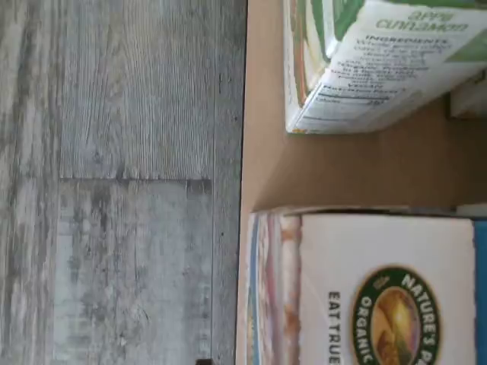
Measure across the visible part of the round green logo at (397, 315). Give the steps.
Real size ≈ 2.0 cm
Endpoints: (352, 315), (438, 315)
Apparent size = 438 − 352 = 86 px
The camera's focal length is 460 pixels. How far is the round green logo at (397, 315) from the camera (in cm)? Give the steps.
Distance from the camera = focal length × real size ÷ apparent size = 460 × 2.0 ÷ 86 = 10.7 cm
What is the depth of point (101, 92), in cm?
40.2
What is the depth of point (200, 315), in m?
0.388
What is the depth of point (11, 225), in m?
0.396
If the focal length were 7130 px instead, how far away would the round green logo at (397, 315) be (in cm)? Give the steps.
Distance from the camera = focal length × real size ÷ apparent size = 7130 × 2.0 ÷ 86 = 165.8 cm
